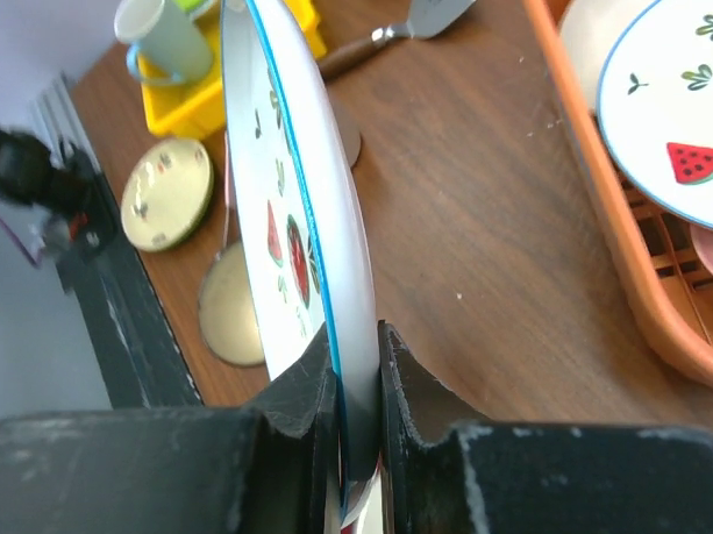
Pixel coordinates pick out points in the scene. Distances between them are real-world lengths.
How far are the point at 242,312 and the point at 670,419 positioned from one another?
38.5 centimetres

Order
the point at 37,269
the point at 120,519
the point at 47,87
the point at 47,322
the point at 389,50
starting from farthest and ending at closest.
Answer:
the point at 47,87, the point at 37,269, the point at 47,322, the point at 389,50, the point at 120,519

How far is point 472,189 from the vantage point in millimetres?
433

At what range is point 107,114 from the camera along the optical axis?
0.730 meters

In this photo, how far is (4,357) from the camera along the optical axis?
65.7cm

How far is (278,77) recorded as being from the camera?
0.332 ft

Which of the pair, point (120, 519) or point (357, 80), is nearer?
point (120, 519)

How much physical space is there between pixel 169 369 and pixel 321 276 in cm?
49.2

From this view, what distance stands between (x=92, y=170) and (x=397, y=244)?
1.685 ft

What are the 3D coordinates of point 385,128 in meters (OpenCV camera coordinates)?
(0.031, -0.149, 0.496)

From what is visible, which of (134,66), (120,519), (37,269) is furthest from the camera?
(37,269)

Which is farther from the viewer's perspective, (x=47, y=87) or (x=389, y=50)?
(x=47, y=87)

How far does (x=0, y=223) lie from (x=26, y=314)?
19.1cm

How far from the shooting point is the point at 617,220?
219 mm

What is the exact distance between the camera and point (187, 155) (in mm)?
599

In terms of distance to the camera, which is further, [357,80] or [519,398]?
[357,80]

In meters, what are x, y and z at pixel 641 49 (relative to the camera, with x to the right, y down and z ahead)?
(0.202, -0.155, 0.320)

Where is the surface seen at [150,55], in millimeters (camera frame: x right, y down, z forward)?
(-260, -268, 584)

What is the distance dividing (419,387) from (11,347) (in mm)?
768

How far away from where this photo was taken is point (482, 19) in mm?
484

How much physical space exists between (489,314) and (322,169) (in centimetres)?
33.0

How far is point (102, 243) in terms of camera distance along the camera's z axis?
24.92 inches

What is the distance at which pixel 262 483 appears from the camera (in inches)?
1.39
